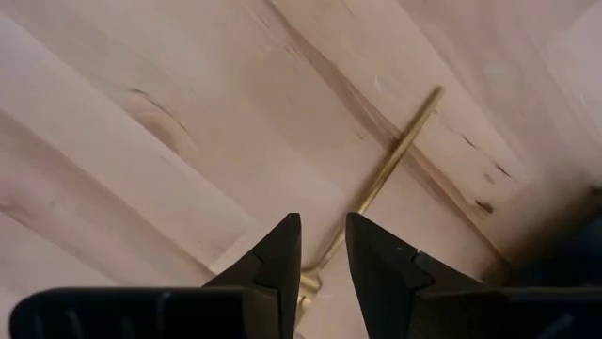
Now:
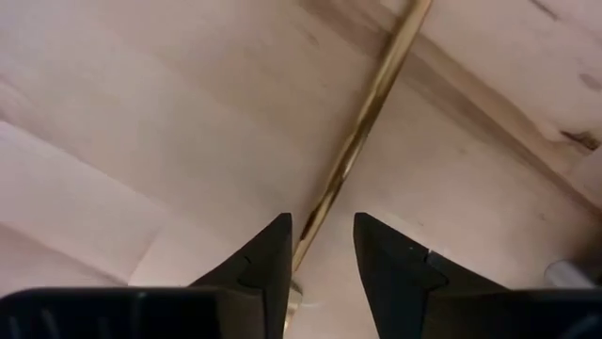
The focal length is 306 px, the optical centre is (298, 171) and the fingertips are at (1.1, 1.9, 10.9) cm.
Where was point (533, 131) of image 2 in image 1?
[462, 199]
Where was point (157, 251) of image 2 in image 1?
[236, 248]
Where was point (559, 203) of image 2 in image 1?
[474, 241]
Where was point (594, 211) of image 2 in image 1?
[491, 248]
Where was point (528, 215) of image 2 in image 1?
[458, 246]
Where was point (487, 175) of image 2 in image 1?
[439, 220]
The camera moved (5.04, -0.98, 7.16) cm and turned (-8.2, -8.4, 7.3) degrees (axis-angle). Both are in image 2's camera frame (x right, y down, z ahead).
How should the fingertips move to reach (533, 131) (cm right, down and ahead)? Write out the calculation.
Same point in image 1: (462, 199)
Lens distortion: small
Without the rotation = (462, 199) rotated by (8.2, 8.4, -7.3) degrees = (525, 129)
Disparity in x = 525 − 533 = -8 px, too small to triangulate
Depth by eye ≈ 9.8 cm
Right of the camera = (x − centre x) × depth ÷ focal length = (533 − 298) × 9.8 ÷ 306 = 7.5 cm
Down from the camera = (y − centre y) × depth ÷ focal length = (131 − 171) × 9.8 ÷ 306 = -1.3 cm
Offset = (right, down, depth) − fingertips = (7.5, -1.3, 9.8) − (1.1, 1.9, 10.9) = (6.4, -3.2, -1.1) cm
Between the fingers? no
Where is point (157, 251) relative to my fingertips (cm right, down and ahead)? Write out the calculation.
Same point in image 1: (236, 248)
Lens distortion: small
Without the rotation = (236, 248) rotated by (8.2, 8.4, -7.3) degrees = (290, 206)
Disparity in x = 290 − 157 = 133 px
Pixels from centre = 290 − 298 = -8 px
Depth = (focal length × move right − pixels from centre × move ahead) ÷ disparity = (306 × 5.04 − (-8) × 7.16) ÷ 133 = (1542.24 − (-57.28)) ÷ 133 = 1599.52 ÷ 133 = 12.0 cm
Right of the camera = (x − centre x) × depth ÷ focal length = (157 − 298) × 12.0 ÷ 306 = -5.5 cm
Down from the camera = (y − centre y) × depth ÷ focal length = (251 − 171) × 12.0 ÷ 306 = 3.1 cm
Offset = (right, down, depth) − fingertips = (-5.5, 3.1, 12.0) − (1.1, 1.9, 10.9) = (-6.6, 1.2, 1.1) cm
Between the fingers? no
